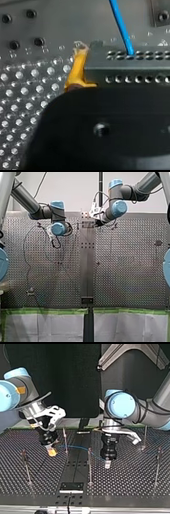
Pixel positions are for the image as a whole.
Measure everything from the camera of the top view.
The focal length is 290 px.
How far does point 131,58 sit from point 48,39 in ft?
0.73

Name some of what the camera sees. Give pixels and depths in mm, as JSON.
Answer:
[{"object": "grey connector", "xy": [138, 66], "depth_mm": 118}]

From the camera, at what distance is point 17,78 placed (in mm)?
362

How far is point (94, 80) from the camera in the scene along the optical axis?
0.406 ft

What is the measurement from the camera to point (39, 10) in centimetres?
32.7

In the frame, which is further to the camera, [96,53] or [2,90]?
[2,90]

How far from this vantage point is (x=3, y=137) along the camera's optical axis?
396mm

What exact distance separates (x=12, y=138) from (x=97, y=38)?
0.18m

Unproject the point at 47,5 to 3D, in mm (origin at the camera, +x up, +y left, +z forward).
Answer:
(86, 40, 323)

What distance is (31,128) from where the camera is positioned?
38.1 centimetres

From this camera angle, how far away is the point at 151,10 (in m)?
0.29

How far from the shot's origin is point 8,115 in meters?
0.38

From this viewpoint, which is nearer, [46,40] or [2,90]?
[46,40]

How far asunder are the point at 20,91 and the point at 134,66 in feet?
0.88

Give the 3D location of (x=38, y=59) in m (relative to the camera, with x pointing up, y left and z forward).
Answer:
(0.029, 0.053, 0.346)

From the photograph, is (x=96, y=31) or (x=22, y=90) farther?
(x=22, y=90)

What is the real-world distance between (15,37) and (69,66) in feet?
0.22

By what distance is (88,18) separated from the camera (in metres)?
0.31
